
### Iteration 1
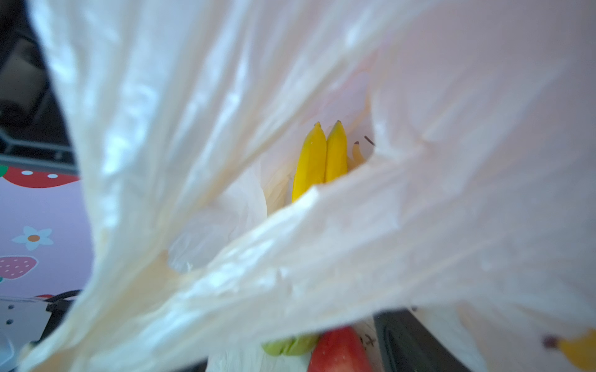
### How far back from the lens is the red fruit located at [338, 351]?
approx. 172 millimetres


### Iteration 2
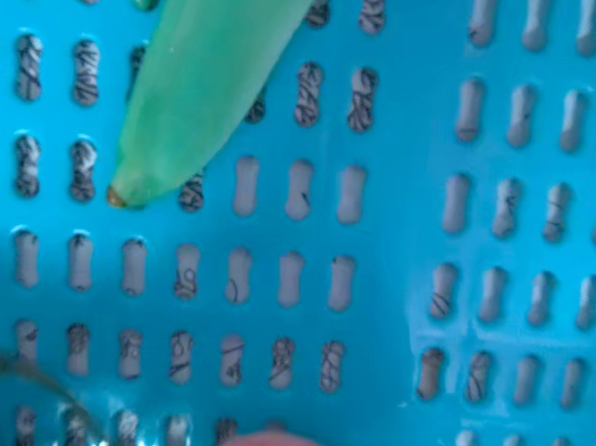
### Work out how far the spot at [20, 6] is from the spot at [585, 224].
approx. 100 millimetres

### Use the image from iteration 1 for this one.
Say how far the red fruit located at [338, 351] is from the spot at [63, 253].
approx. 739 millimetres

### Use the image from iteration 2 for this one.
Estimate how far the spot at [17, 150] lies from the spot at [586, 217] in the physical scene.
approx. 97 millimetres

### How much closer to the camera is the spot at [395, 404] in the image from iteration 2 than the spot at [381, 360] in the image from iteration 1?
67 millimetres

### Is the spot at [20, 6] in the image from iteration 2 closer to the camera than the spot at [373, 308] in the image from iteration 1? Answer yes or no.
yes

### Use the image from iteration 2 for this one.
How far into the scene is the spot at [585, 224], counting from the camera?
approx. 108 millimetres

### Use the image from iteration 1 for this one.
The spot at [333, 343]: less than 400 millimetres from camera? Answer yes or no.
yes

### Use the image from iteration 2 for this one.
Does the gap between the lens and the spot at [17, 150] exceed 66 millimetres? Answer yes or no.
yes

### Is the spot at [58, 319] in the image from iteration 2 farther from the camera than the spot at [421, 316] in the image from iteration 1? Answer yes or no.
no

